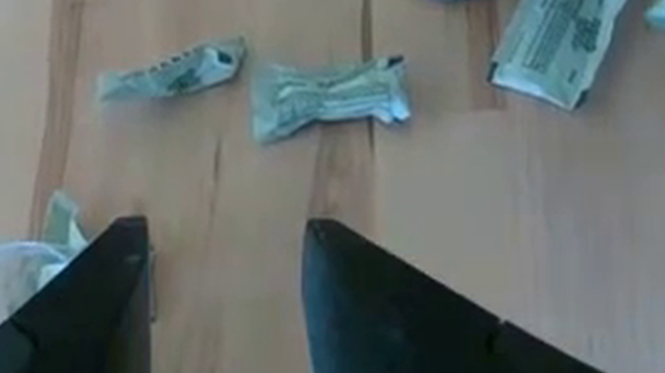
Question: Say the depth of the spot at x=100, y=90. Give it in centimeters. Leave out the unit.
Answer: 29.8

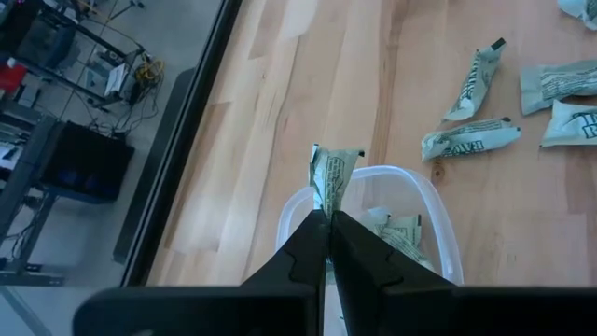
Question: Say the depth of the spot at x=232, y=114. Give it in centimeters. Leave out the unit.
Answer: 33.6

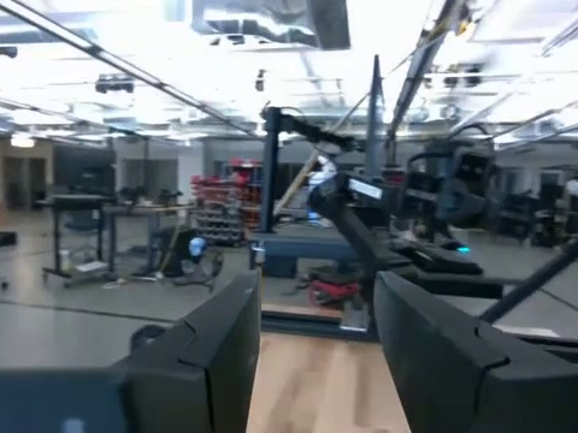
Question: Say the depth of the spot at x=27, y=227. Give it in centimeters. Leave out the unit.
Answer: 424.1

